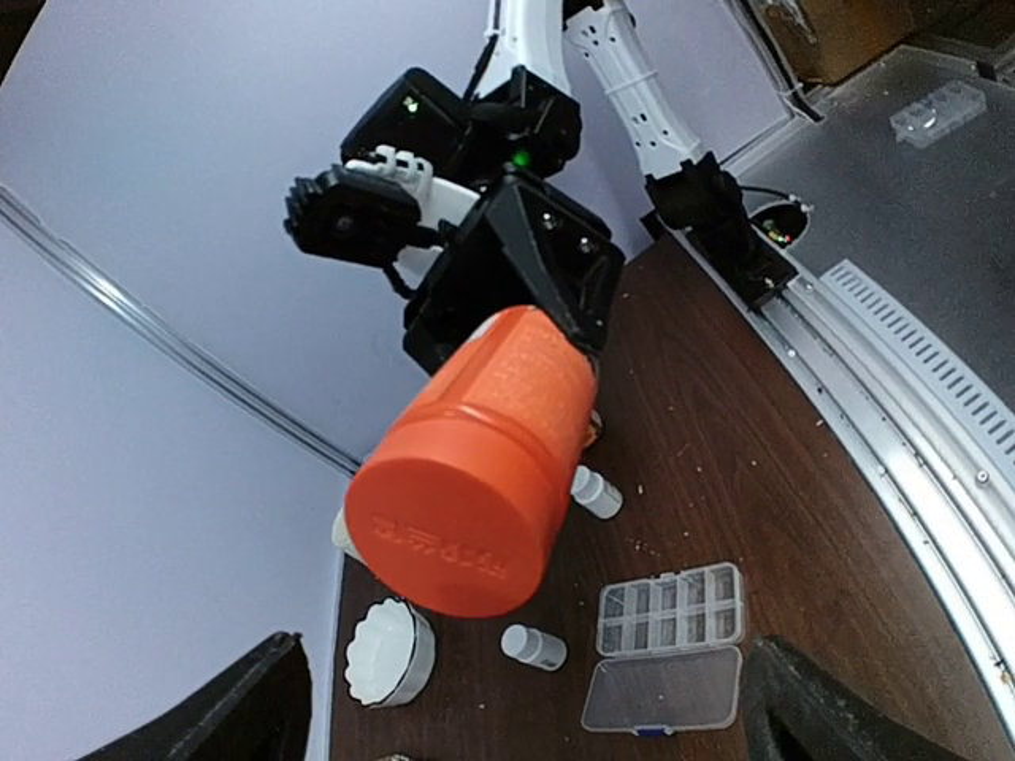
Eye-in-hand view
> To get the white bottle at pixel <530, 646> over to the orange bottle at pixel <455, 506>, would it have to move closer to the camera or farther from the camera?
closer
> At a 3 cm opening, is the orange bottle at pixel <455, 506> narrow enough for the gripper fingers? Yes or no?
no
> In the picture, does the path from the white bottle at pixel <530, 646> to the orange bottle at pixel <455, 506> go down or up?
up
